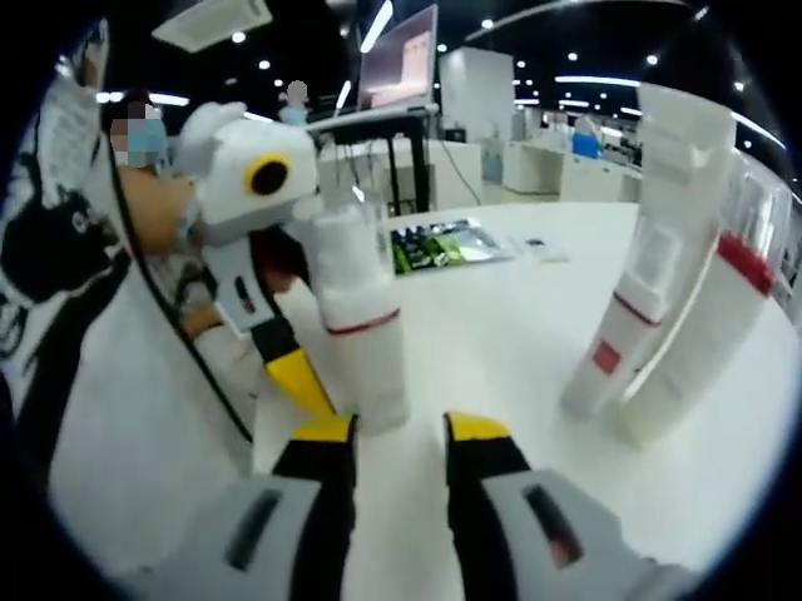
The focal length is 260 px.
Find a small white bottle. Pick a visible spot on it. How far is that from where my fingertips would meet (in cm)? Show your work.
Where the fingertips would meet: at (423, 405), depth ≈ 12.8 cm
Small white bottle: at (352, 269), depth ≈ 9.4 cm
Ahead = object depth - fingertip depth = 9.4 - 12.8 = -3.4 cm
Right of the fingertips ≈ -2.9 cm
Down from the fingertips ≈ -6.6 cm
Distance = √(ahead² + right² + down²) = √((-3.4)² + (-2.9)² + (-6.6)²) = 8.0 cm
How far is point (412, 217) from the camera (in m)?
0.41
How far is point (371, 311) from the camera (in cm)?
10.0
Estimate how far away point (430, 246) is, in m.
0.32
